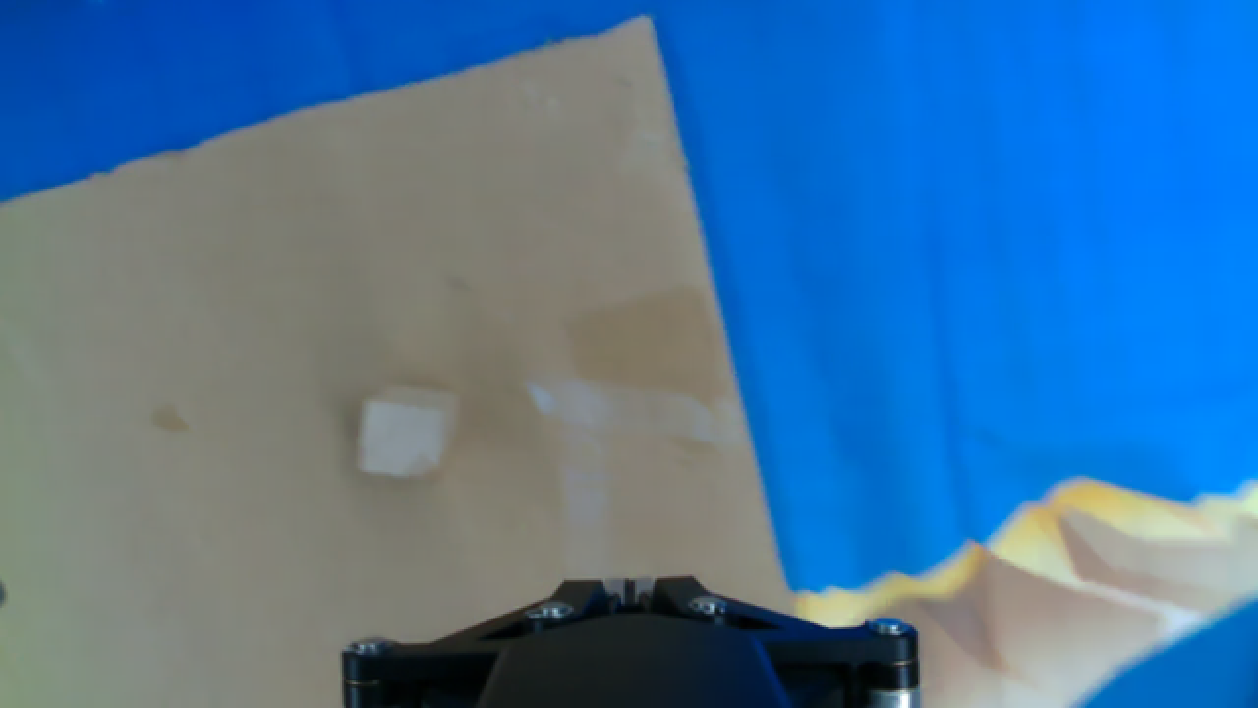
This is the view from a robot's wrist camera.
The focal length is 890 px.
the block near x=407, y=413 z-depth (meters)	0.387
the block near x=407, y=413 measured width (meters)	0.039
